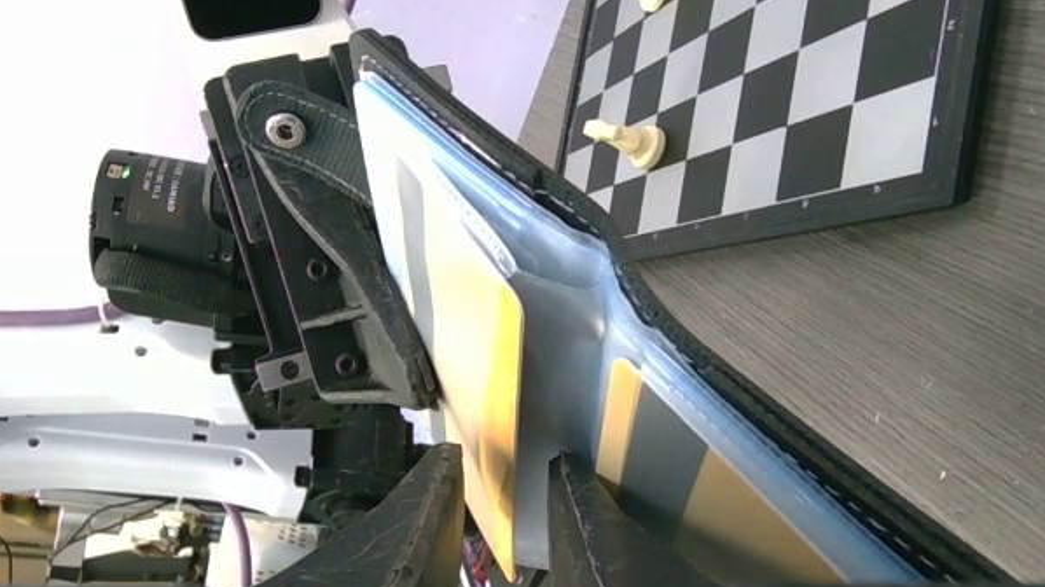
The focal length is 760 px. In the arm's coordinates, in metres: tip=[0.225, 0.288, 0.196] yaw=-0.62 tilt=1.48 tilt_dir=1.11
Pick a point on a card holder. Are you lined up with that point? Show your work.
Card holder: pixel (570, 296)
Spot straight below the gripper: (1043, 573)
Offset right in the image ~ 0.041 m (measured in the arm's xy plane; from this camera angle, the point appears left of the landing spot)
Offset up in the image ~ 0.012 m
Image right, in the arm's axes = (cos(yaw), sin(yaw)) = (cos(-0.62), sin(-0.62)) = (0.814, -0.581)
Image up, in the arm's axes = (-sin(yaw), cos(yaw)) = (0.581, 0.814)
Move = offset right * image right + offset up * image up = 0.041 * (0.814, -0.581) + 0.012 * (0.581, 0.814) = (0.040, -0.014) m
Target = tip + move = (0.225, 0.288) + (0.040, -0.014) = (0.265, 0.274) m
Distance to move = sqrt(0.040**2 + (-0.014)**2) = 0.042 m
Lined up (within 0.02 m)? 0.042 >= 0.02, so no
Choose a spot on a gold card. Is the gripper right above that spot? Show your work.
Gold card: pixel (474, 348)
Spot straight below the gripper: (1043, 573)
Offset right in the image ~ 0.013 m (measured in the arm's xy plane; from this camera angle, the point appears left of the landing spot)
Offset up in the image ~ 0.016 m
Image right, in the arm's axes = (cos(yaw), sin(yaw)) = (cos(-0.62), sin(-0.62)) = (0.814, -0.581)
Image up, in the arm's axes = (-sin(yaw), cos(yaw)) = (0.581, 0.814)
Move = offset right * image right + offset up * image up = 0.013 * (0.814, -0.581) + 0.016 * (0.581, 0.814) = (0.020, 0.005) m
Target = tip + move = (0.225, 0.288) + (0.020, 0.005) = (0.245, 0.293) m
Distance to move = sqrt(0.020**2 + 0.005**2) = 0.021 m
Lined up (within 0.02 m)? 0.021 >= 0.02, so no
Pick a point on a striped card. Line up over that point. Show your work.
Striped card: pixel (666, 462)
Spot straight below the gripper: (1043, 573)
Offset right in the image ~ 0.043 m (measured in the arm's xy plane; from this camera angle, the point appears left of the landing spot)
Offset up in the image ~ -0.014 m (measured in the arm's xy plane; from this camera angle, the point appears above the landing spot)
Image right, in the arm's axes = (cos(yaw), sin(yaw)) = (cos(-0.62), sin(-0.62)) = (0.814, -0.581)
Image up, in the arm's axes = (-sin(yaw), cos(yaw)) = (0.581, 0.814)
Move = offset right * image right + offset up * image up = 0.043 * (0.814, -0.581) + (-0.014) * (0.581, 0.814) = (0.027, -0.036) m
Target = tip + move = (0.225, 0.288) + (0.027, -0.036) = (0.252, 0.252) m
Distance to move = sqrt(0.027**2 + (-0.036)**2) = 0.045 m
Lined up to begin with (within 0.02 m)? 0.045 >= 0.02, so no
